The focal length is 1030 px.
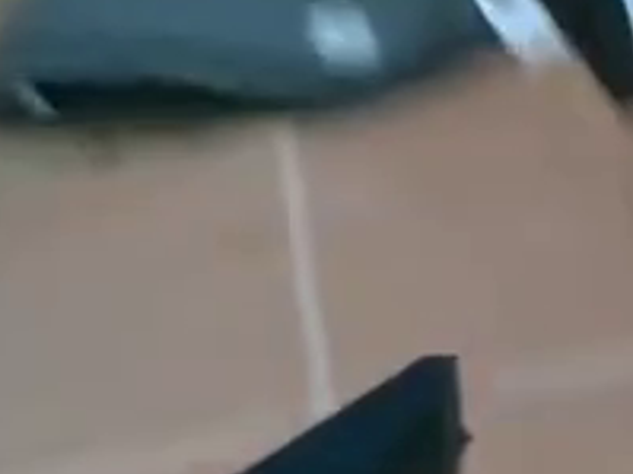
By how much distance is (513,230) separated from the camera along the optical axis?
15.87 inches

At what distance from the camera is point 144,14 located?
501 mm

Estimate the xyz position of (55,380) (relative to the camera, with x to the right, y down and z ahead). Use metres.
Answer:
(-0.089, 0.051, 0.396)

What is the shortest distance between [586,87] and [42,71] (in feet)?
0.780

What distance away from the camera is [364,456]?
0.267 ft

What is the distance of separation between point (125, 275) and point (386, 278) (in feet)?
0.330

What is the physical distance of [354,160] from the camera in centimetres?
44.3

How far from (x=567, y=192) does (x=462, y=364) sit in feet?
0.305

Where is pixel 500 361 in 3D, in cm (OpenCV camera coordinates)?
(6.6, 4.4, 36.5)

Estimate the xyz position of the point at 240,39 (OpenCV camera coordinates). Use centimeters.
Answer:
(-3.1, -8.7, 47.3)

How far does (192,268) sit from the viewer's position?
41.9 cm

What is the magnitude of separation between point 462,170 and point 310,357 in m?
0.107

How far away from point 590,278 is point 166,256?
0.543ft

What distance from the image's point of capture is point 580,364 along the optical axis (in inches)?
14.05

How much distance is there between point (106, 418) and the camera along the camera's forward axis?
14.98 inches

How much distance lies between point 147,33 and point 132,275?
12.3 centimetres

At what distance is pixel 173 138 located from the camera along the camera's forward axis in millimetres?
470

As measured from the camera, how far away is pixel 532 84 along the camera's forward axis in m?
0.458
